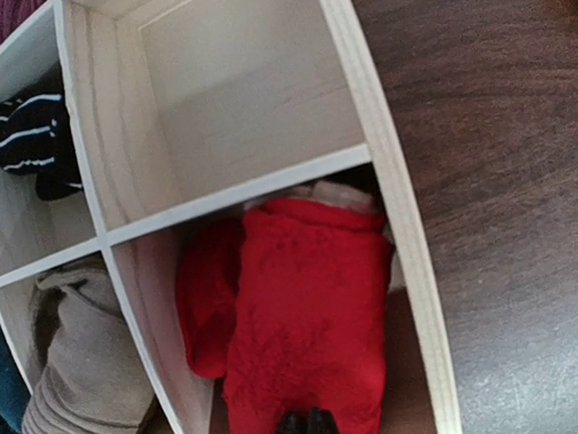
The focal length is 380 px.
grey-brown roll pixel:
x=87, y=391
